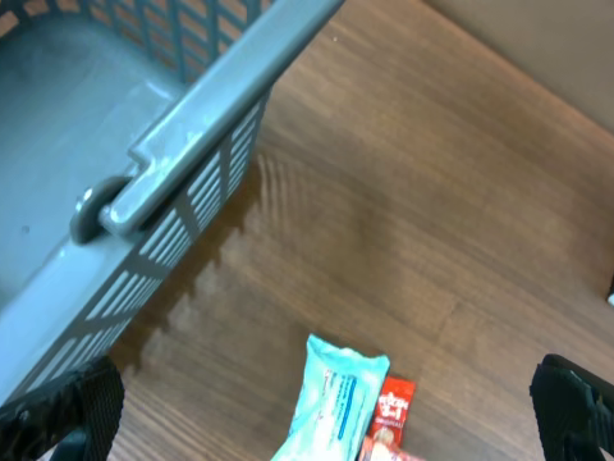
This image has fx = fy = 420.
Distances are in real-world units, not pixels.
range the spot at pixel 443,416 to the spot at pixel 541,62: 40.2 cm.
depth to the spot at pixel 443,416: 38.5 cm.
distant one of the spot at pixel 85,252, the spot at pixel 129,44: The spot at pixel 129,44.
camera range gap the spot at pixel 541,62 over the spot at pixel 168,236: 21.8 cm.
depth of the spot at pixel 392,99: 44.7 cm.
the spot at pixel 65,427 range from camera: 7.9 cm.
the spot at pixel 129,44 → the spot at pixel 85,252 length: 31.0 cm.
